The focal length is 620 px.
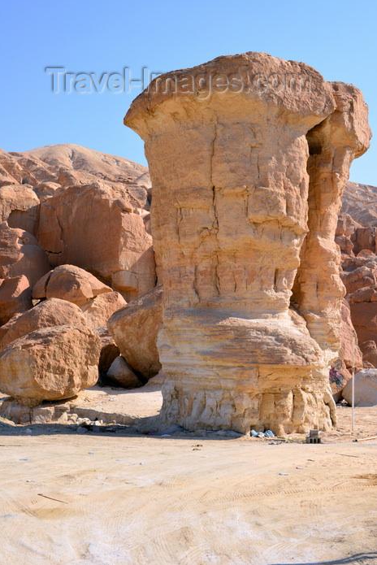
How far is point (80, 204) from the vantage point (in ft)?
72.3

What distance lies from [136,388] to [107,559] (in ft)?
38.9

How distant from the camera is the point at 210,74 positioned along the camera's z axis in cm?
916

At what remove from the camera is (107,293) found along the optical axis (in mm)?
19295

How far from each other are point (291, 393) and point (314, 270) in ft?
8.79

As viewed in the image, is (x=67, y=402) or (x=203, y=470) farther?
(x=67, y=402)

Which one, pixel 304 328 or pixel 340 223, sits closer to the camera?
pixel 304 328

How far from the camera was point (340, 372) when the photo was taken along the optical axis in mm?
16614

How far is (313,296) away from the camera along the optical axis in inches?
441

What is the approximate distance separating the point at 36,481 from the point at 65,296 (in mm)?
13178

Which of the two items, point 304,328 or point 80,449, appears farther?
point 304,328

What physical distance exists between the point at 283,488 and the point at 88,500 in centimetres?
174

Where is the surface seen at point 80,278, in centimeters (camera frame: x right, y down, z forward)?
(-325, -12, 1859)

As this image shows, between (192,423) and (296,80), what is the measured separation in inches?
217

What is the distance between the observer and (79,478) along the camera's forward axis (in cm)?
570

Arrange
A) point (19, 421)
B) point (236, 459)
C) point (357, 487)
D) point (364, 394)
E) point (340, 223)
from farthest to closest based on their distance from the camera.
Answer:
point (340, 223) > point (364, 394) > point (19, 421) > point (236, 459) > point (357, 487)

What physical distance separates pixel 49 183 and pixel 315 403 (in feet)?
75.8

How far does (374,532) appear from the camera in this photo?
416 cm

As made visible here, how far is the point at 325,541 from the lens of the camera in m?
4.05

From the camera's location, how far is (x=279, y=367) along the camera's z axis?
29.4 feet

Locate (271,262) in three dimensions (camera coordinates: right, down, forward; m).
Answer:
(1.28, -0.31, 9.53)

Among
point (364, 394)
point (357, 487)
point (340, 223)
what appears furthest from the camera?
point (340, 223)

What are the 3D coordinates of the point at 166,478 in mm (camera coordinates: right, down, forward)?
(-211, 1846, 5849)
